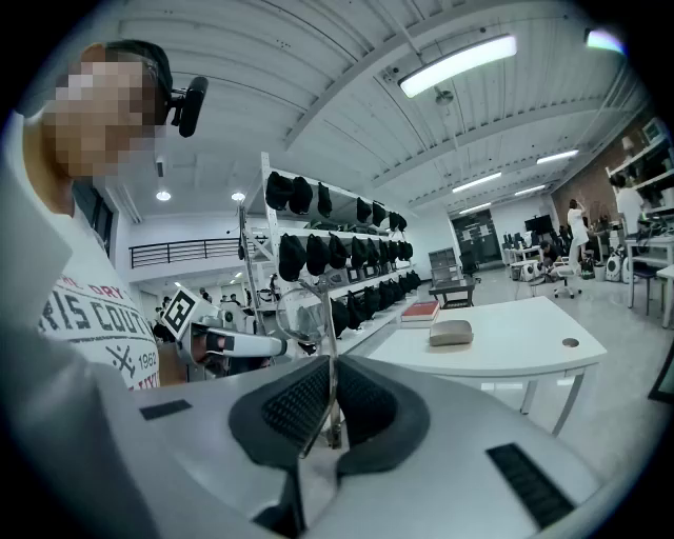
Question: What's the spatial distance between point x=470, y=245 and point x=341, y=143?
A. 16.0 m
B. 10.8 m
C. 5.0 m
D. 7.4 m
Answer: C

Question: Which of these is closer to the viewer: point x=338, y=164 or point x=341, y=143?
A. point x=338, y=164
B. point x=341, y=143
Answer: B

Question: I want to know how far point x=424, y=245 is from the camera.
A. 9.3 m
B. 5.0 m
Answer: B

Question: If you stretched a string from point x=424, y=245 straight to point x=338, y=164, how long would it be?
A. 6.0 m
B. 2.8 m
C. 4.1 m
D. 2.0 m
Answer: C

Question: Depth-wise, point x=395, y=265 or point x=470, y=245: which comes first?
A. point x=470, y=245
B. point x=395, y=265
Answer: B

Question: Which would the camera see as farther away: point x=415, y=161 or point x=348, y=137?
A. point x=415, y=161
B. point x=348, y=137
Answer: A

